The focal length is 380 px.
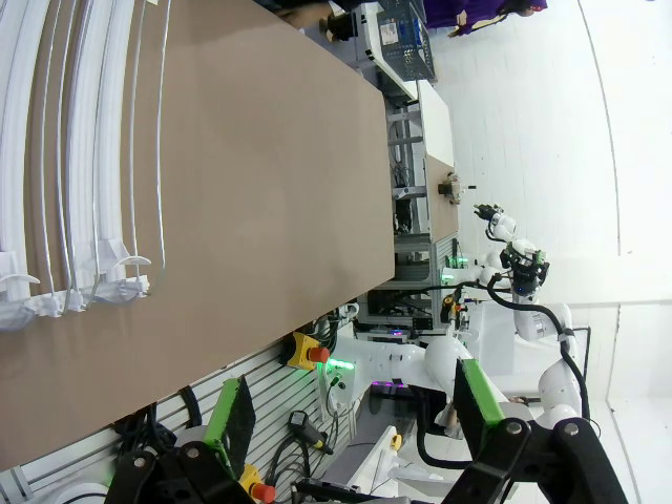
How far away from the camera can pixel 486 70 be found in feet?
13.89

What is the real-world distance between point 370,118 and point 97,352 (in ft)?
3.04

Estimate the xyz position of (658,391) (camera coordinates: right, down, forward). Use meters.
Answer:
(4.221, 1.604, 3.650)

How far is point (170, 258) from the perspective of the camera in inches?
16.86

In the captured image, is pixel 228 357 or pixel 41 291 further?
pixel 228 357

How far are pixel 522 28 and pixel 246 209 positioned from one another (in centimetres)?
520.9

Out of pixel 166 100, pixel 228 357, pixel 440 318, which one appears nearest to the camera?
pixel 166 100

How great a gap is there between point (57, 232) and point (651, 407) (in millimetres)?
5712

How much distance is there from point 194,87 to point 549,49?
5.14m

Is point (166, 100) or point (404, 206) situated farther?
point (404, 206)

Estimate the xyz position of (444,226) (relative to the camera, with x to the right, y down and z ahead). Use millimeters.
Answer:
(785, -351, 2868)

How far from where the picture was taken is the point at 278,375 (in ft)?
2.84

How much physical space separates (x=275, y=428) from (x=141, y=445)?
40.1 centimetres

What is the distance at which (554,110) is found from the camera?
3.95m

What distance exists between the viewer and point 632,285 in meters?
3.79

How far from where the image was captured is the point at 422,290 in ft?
9.29

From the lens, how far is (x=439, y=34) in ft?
14.46

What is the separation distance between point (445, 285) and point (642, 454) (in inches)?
130.50

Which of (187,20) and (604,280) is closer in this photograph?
(187,20)

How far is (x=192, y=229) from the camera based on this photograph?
46.1 centimetres

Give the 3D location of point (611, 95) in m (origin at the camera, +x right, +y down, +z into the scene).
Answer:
(3.371, -2.220, 3.571)

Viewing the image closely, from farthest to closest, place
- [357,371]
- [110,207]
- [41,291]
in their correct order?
[357,371] > [110,207] > [41,291]

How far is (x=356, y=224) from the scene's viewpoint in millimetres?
930
